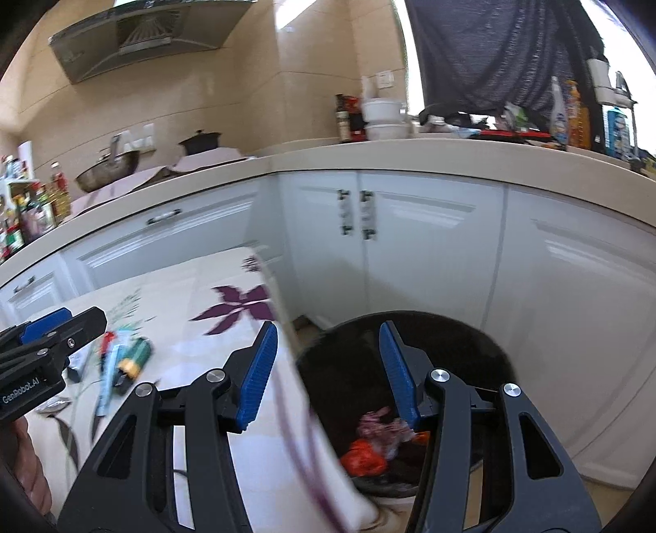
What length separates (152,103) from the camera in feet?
2.77

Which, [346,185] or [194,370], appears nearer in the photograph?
[194,370]

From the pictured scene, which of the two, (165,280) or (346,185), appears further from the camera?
(346,185)

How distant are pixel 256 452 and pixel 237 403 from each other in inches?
4.16

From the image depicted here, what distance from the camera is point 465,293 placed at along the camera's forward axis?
1.487 ft

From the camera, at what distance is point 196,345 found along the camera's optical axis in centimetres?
23.8

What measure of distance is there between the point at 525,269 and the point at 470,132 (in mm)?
660

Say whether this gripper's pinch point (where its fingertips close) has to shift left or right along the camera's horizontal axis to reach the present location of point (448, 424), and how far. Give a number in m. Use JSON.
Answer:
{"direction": "right", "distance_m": 0.032}

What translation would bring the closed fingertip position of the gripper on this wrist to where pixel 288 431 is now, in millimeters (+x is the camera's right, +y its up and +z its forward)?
(-30, -80, 19)

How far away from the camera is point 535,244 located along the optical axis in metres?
0.31

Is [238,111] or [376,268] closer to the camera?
[376,268]

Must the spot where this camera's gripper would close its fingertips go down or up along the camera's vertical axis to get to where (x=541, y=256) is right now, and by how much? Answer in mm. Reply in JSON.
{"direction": "up", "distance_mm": 50}

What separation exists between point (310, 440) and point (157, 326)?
253 mm

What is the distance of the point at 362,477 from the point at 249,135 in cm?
138.7

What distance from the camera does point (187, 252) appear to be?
0.72m

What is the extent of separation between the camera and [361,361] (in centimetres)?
35.9

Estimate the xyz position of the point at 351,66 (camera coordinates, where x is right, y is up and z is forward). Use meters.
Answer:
(0.108, 0.964, 0.953)

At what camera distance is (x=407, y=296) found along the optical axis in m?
0.58

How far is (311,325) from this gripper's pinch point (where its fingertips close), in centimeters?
102.1

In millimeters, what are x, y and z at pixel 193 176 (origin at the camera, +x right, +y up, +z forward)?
(-412, 268, 658)

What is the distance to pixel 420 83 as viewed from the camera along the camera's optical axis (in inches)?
35.39

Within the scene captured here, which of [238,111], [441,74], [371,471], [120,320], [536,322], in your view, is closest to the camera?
[371,471]

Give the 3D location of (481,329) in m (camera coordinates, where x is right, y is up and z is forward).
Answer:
(0.315, -0.133, 0.442)

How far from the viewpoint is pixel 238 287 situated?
0.35 meters

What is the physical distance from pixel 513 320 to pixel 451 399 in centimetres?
44.6

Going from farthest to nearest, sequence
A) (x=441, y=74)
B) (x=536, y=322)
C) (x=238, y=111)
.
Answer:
(x=238, y=111) > (x=441, y=74) > (x=536, y=322)

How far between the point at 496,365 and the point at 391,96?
44.25 inches
